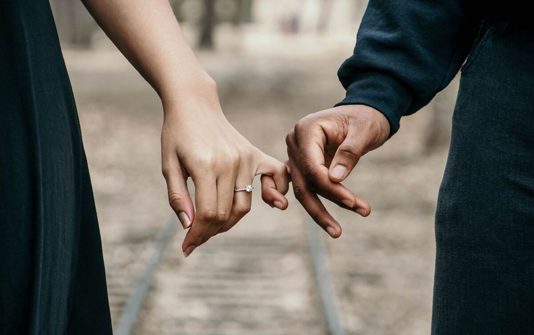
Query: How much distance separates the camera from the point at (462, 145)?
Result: Approximately 87.4 centimeters.
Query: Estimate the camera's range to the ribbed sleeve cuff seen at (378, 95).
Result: 96.1 centimeters.
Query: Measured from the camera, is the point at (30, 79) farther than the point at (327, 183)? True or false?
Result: False.
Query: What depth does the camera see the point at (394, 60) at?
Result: Roughly 96.8 centimeters from the viewpoint.
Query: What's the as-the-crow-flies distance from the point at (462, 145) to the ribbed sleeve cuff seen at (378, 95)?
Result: About 12.0 centimeters, straight-line.
